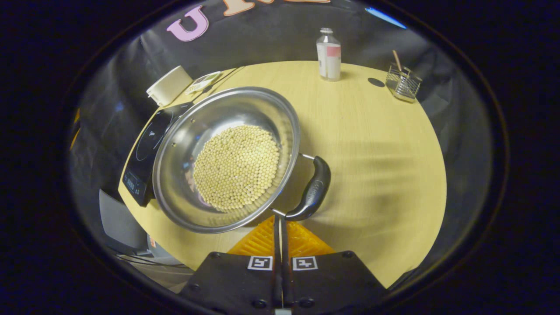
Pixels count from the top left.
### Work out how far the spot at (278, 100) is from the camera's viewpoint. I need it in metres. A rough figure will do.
About 0.19m.

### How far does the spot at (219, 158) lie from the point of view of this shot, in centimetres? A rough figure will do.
Depth: 24cm.

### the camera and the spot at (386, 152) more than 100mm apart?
Yes

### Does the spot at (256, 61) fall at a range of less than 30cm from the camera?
No

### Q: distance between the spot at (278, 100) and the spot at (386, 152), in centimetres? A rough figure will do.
Approximately 21cm.

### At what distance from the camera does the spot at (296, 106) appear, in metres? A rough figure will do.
0.29m, roughly.

